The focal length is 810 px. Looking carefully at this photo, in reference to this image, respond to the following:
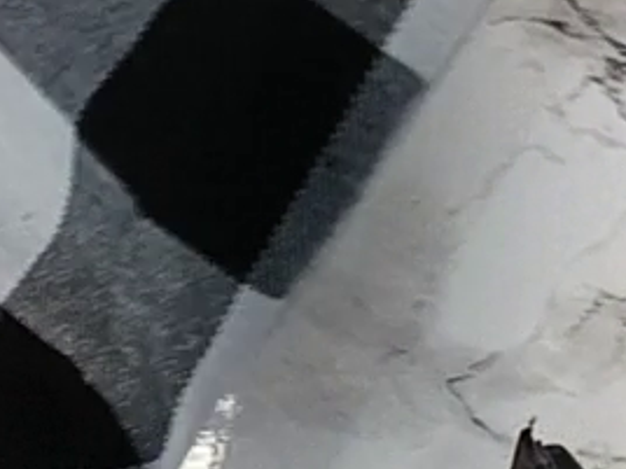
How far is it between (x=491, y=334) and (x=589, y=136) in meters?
0.041

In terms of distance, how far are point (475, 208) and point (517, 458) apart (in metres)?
0.052

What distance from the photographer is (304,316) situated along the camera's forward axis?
0.153 meters

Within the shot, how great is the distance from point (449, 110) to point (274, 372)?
0.196ft

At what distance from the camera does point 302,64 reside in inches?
4.57

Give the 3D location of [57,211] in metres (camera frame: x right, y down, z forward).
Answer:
(-0.045, -0.003, 0.136)

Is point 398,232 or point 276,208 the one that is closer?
point 276,208

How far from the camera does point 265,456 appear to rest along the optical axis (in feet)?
0.524

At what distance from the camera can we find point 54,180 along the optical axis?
0.135m

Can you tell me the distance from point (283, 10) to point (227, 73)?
0.042ft

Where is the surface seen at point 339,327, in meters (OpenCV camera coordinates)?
(0.005, 0.018, 0.153)

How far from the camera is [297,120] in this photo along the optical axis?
11.7cm

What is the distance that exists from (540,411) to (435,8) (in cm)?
8.3

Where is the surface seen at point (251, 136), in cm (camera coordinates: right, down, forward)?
(-0.9, -1.5, 11.9)

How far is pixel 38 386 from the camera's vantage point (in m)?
0.135

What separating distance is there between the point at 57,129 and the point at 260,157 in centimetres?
4.0

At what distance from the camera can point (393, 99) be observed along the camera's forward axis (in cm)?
11.5

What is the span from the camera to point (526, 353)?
0.494 feet

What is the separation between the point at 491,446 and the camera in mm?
155

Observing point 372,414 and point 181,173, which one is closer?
point 181,173

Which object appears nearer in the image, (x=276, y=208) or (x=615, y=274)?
(x=276, y=208)
